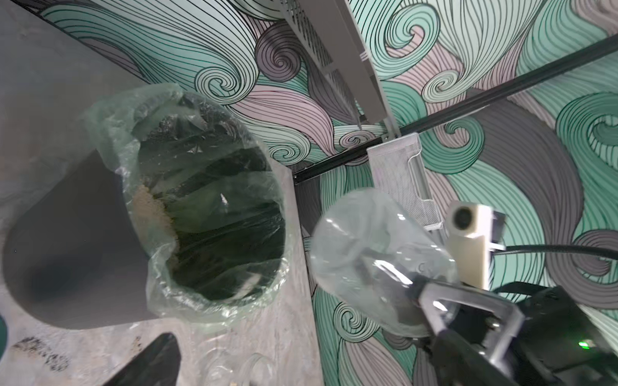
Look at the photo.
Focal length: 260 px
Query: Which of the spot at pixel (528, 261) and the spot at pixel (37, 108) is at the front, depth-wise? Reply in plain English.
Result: Of the spot at pixel (528, 261) and the spot at pixel (37, 108), nearest the camera position is the spot at pixel (37, 108).
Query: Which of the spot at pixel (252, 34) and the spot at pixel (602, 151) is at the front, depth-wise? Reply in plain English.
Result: Of the spot at pixel (252, 34) and the spot at pixel (602, 151), nearest the camera position is the spot at pixel (252, 34).
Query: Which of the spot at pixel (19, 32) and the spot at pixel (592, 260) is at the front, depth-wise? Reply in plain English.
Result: Of the spot at pixel (19, 32) and the spot at pixel (592, 260), nearest the camera position is the spot at pixel (19, 32).
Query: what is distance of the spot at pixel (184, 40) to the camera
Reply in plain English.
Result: Relative to the camera, the spot at pixel (184, 40) sits at a depth of 482 mm.
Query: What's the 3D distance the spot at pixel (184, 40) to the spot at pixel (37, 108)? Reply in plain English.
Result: The actual distance between the spot at pixel (184, 40) and the spot at pixel (37, 108) is close to 250 mm.
